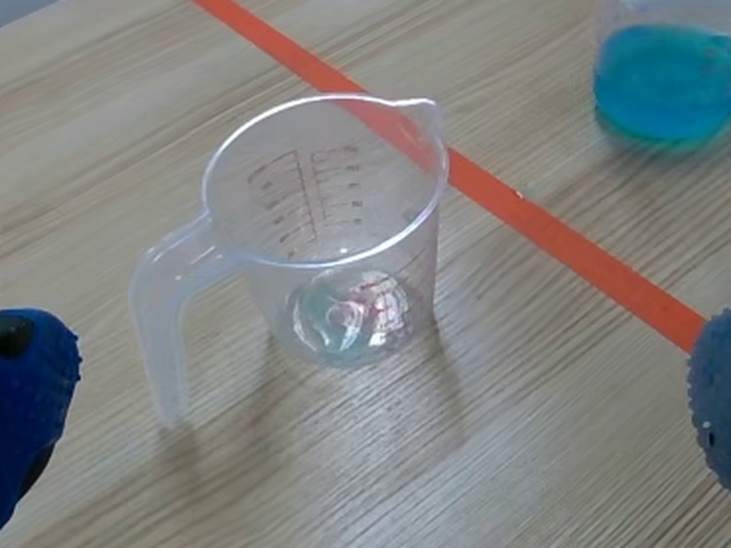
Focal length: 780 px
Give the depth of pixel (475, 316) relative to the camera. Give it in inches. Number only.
13.8
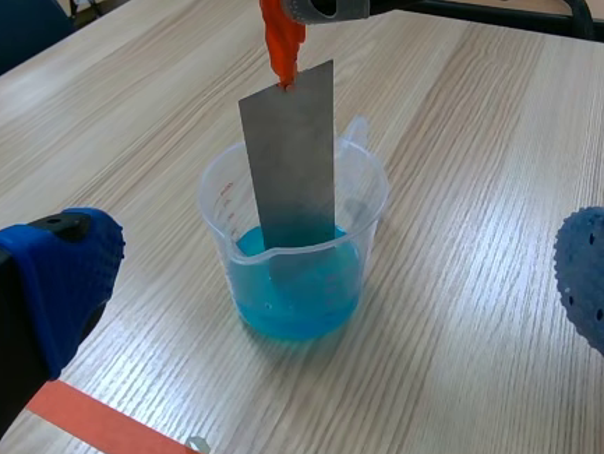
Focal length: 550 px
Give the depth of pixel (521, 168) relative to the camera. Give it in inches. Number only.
16.2
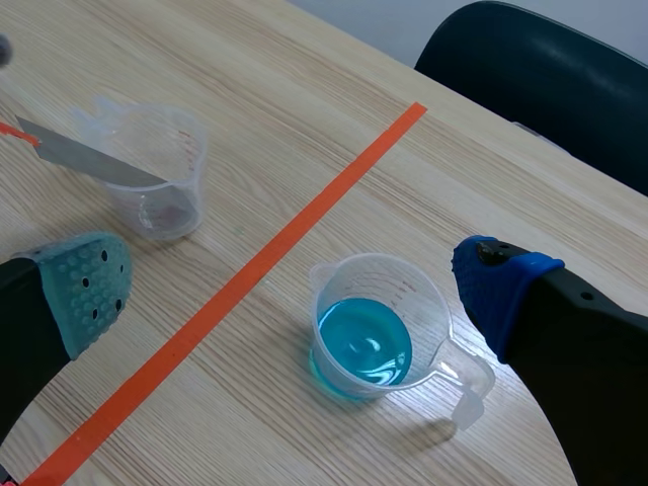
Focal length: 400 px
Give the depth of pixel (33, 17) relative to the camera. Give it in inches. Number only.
19.4
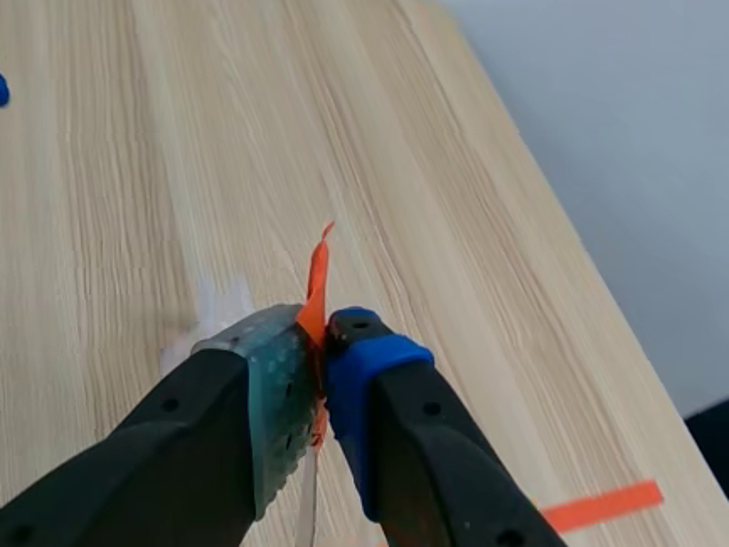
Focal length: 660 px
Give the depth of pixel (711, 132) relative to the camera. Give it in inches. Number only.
33.9
